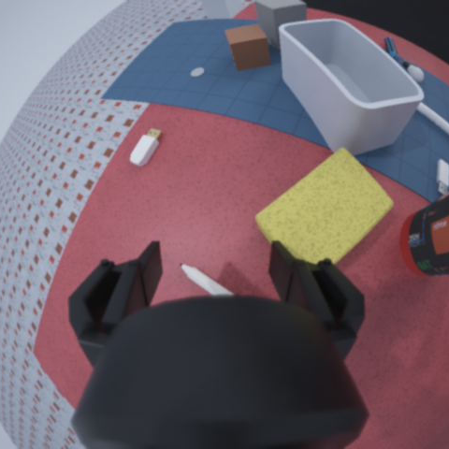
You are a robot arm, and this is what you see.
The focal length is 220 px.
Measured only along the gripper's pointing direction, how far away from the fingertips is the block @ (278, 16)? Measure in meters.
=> 0.122 m.
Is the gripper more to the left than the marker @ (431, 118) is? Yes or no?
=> Yes.
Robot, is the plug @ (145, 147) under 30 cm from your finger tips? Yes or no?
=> Yes.
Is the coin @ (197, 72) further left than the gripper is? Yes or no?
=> Yes.
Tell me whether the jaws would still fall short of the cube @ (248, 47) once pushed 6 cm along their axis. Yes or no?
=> Yes.
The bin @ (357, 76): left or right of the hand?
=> Right.
